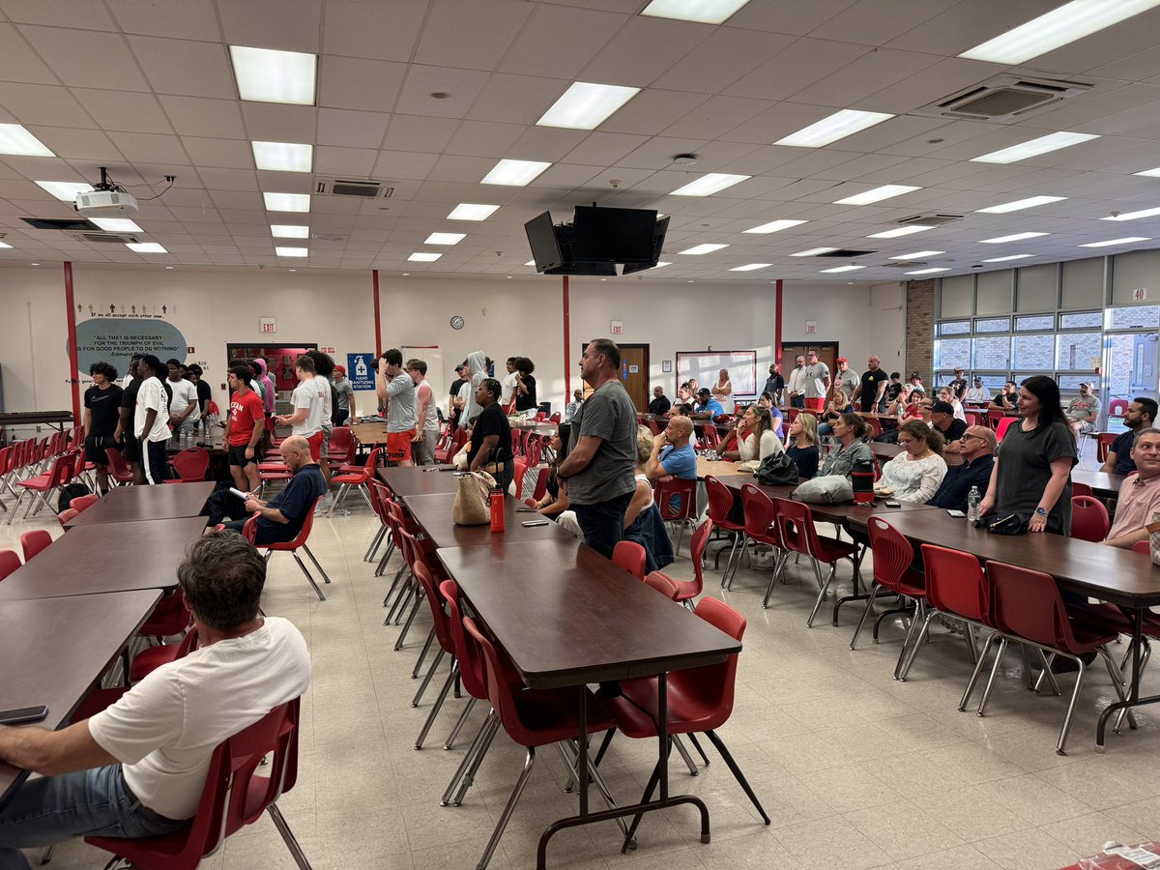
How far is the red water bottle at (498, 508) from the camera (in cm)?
385.2
